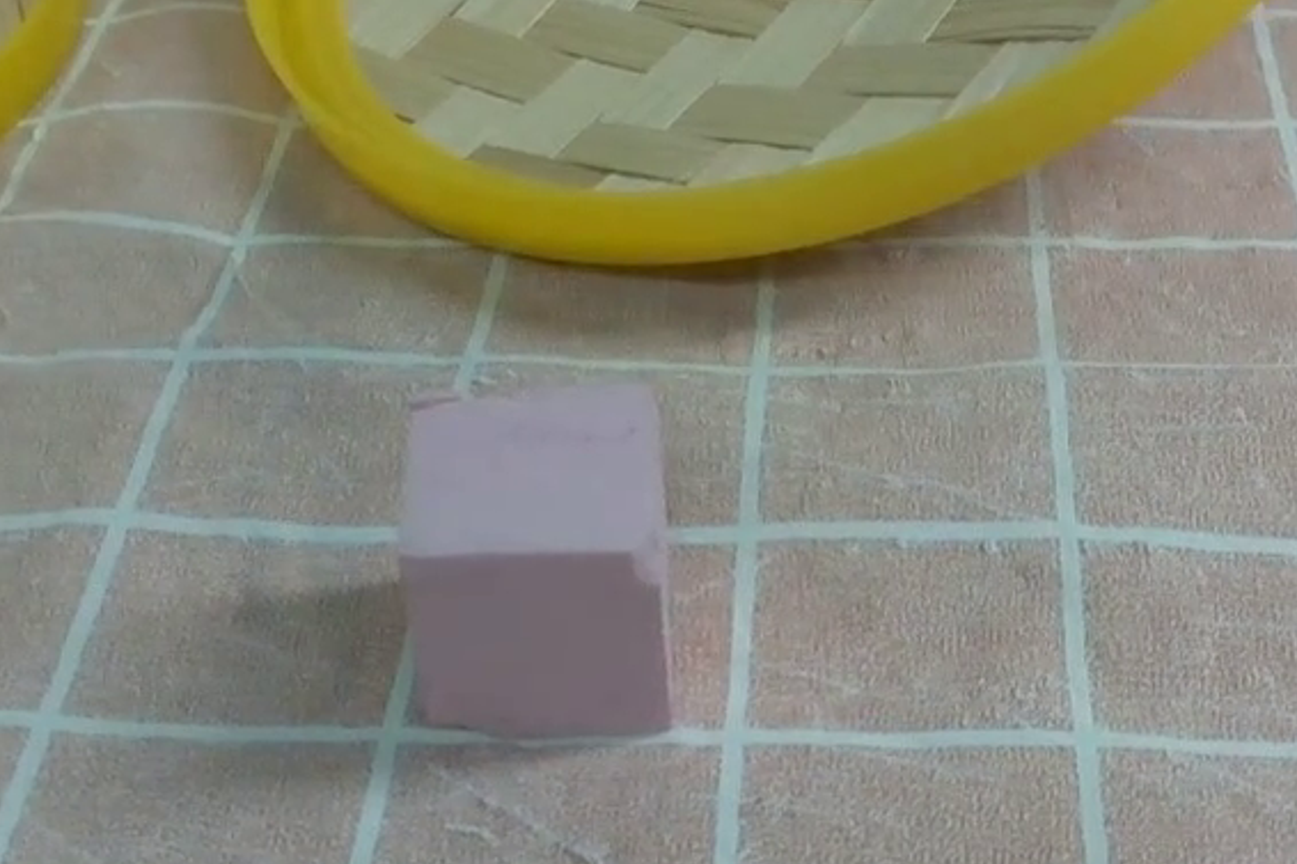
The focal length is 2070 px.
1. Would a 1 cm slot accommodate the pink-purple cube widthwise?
No
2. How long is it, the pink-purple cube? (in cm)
4.8
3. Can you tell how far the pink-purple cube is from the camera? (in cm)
28.1
